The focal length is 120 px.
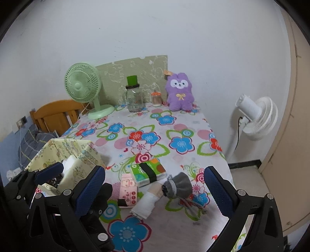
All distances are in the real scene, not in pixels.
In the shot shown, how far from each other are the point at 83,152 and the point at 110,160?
12.0 centimetres

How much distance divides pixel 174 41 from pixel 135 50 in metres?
0.222

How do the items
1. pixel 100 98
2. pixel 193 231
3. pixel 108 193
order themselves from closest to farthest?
pixel 108 193
pixel 193 231
pixel 100 98

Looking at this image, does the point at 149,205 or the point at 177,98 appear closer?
the point at 149,205

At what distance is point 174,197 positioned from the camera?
0.705 feet

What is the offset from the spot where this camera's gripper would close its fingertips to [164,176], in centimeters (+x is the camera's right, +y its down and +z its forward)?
(2.3, 6.7, 14.1)

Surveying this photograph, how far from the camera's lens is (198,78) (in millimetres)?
611

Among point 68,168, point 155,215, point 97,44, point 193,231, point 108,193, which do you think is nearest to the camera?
point 108,193

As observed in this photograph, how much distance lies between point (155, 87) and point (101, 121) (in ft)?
1.186

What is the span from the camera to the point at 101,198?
9.2 centimetres

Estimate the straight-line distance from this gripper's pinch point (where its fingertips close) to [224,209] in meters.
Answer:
0.086

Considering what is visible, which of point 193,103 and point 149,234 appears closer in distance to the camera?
point 149,234

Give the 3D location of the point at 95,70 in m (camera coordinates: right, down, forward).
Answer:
(-0.271, -0.287, 0.449)

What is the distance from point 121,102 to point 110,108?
0.104 metres

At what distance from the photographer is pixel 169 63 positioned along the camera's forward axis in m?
0.583

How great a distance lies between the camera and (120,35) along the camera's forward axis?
1.637ft

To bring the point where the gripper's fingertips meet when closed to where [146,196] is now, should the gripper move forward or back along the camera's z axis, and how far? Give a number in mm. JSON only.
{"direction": "forward", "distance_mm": 91}

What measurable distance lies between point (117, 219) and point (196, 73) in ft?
2.405

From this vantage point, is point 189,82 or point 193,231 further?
point 189,82

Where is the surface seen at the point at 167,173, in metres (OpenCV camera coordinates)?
(0.034, 0.101, 0.283)

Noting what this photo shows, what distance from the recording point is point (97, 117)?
60.9cm

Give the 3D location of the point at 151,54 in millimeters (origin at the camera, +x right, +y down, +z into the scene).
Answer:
(-12, -439, 561)

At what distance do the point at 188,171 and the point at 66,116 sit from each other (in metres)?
1.027

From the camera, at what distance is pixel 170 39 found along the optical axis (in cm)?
50.3

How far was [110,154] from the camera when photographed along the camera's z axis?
0.362m

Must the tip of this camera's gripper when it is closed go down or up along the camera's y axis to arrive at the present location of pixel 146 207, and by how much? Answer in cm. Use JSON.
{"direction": "down", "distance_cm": 10.8}

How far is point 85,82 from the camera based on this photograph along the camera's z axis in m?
0.455
